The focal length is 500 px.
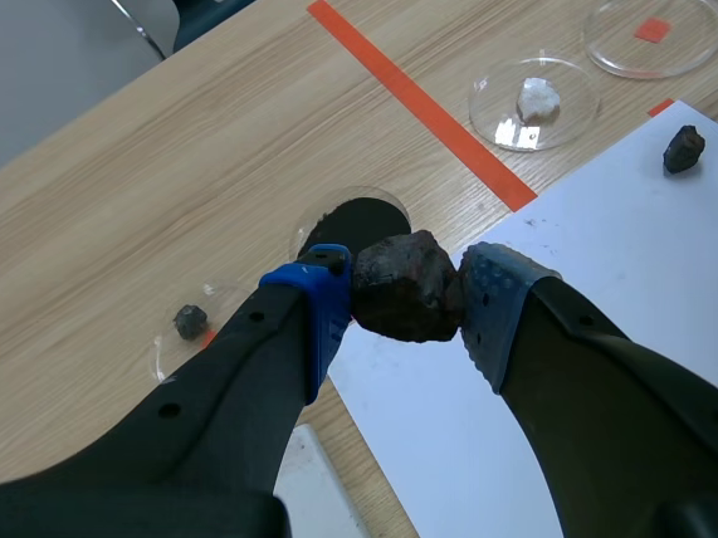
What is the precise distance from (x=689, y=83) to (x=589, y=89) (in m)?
0.064

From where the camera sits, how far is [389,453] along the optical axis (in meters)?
0.279

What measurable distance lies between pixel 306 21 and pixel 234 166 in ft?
0.585

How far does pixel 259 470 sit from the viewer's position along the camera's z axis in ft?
0.324

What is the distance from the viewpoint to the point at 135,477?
0.213 feet

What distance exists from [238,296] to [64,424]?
153mm

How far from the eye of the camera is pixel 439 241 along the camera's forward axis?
1.095 feet

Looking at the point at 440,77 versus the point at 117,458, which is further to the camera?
the point at 440,77

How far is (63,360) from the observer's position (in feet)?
1.239

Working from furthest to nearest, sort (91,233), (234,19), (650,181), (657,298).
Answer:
(234,19) > (91,233) > (650,181) > (657,298)

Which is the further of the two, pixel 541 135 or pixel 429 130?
pixel 429 130

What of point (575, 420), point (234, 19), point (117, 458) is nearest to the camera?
point (117, 458)

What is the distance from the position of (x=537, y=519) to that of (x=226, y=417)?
0.222 meters

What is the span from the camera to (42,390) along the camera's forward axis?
0.370 metres

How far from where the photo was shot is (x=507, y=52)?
0.394 metres

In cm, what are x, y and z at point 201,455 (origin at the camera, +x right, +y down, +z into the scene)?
(-2.3, 2.8, 7.3)

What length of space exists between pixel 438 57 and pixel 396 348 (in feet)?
0.839

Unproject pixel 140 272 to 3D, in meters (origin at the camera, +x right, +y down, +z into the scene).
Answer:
(-0.176, 0.003, 0.398)

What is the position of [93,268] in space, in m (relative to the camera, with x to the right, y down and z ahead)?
(-0.222, -0.001, 0.413)

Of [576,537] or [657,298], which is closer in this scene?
[576,537]

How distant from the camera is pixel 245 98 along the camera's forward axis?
1.505 feet

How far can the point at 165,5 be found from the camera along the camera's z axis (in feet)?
3.480

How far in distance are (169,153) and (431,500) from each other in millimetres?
368
